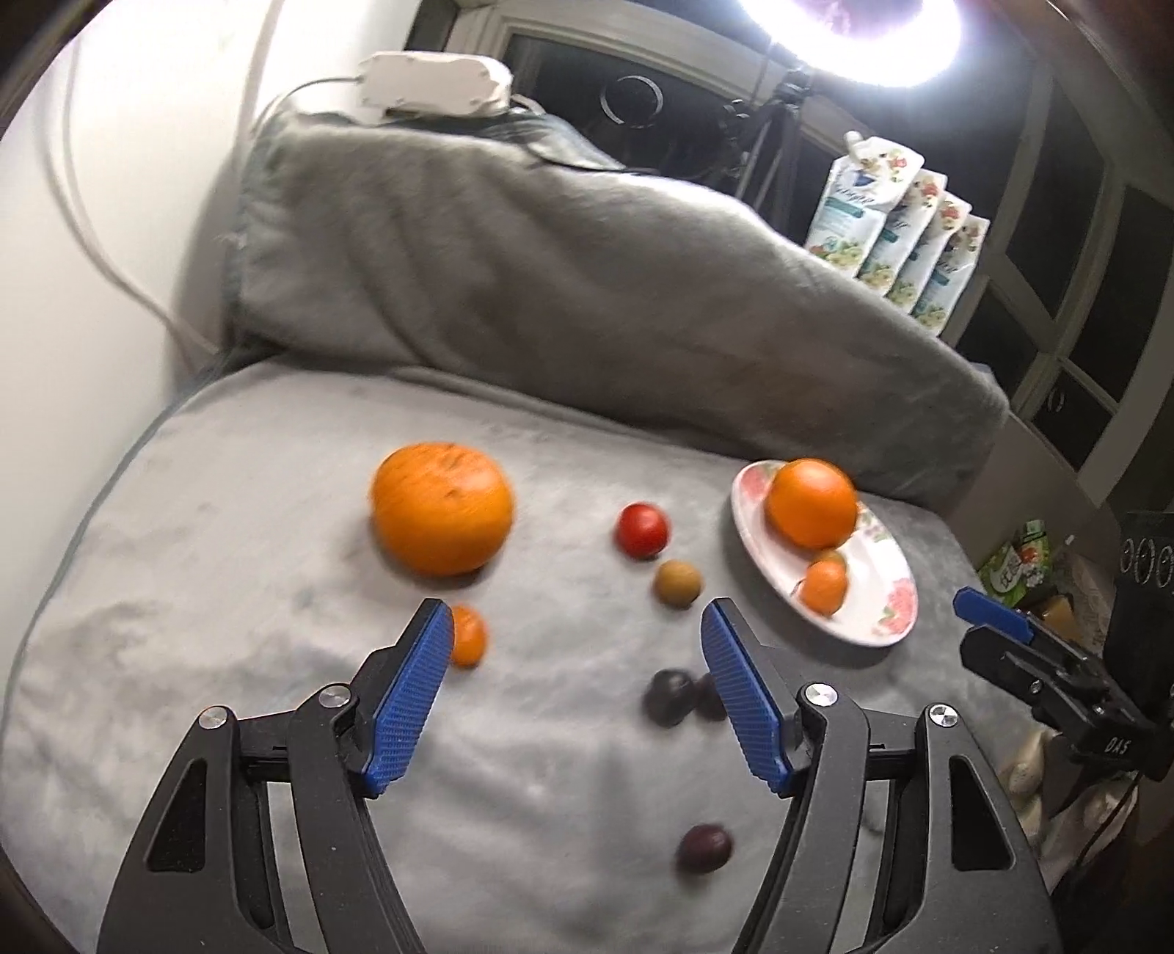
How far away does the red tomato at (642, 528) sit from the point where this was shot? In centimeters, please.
26.2
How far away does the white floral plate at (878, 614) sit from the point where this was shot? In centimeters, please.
27.1
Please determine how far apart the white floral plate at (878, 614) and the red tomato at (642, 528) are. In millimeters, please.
198
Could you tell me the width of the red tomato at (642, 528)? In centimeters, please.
3.3
